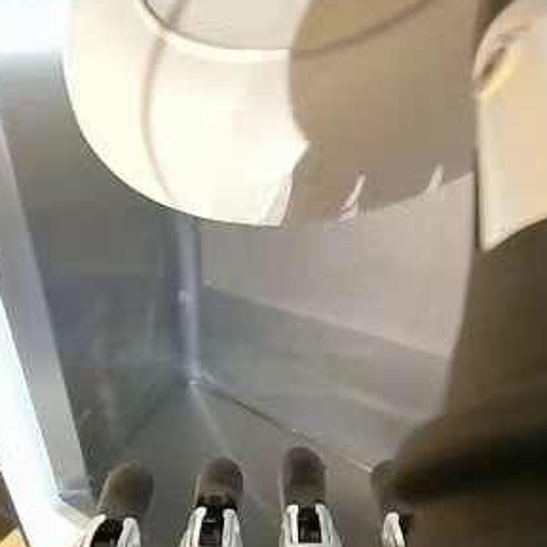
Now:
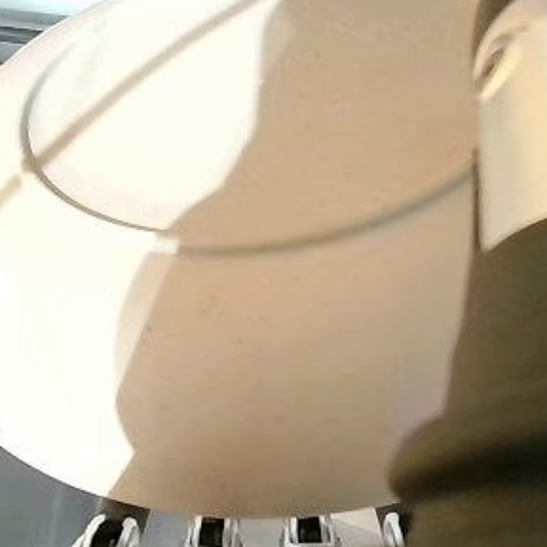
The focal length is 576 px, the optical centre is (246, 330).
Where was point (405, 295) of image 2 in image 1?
[387, 75]
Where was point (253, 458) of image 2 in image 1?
[298, 179]
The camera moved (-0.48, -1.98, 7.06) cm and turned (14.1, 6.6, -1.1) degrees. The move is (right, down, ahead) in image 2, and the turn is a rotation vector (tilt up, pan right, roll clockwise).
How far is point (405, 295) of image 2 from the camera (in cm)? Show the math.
Same point in image 1: (387, 75)
Lens distortion: small
Without the rotation = (387, 75) rotated by (-14.1, -6.6, 1.1) degrees = (314, 236)
Parallax in x = 314 − 405 = -91 px
Pixels from centre = 314 − 246 = 68 px
Depth = (focal length × move right − pixels from centre × move ahead) / parallax = (576 × (-0.48) − 68 × 7.06) / (-91) = (-276.48 − 480.08) / (-91) = -756.56 / (-91) = 8.3 cm
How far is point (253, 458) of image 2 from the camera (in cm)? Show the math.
Same point in image 1: (298, 179)
Lens distortion: small
Without the rotation = (298, 179) rotated by (-14.1, -6.6, 1.1) degrees = (232, 325)
Parallax in y = 325 − 458 = -133 px
Pixels from centre = 325 − 330 = -5 px
Depth = (focal length × move down − pixels from centre × move ahead) / parallax = (576 × (-1.98) − (-5) × 7.06) / (-133) = (-1140.48 − (-35.3)) / (-133) = -1105.18 / (-133) = 8.3 cm
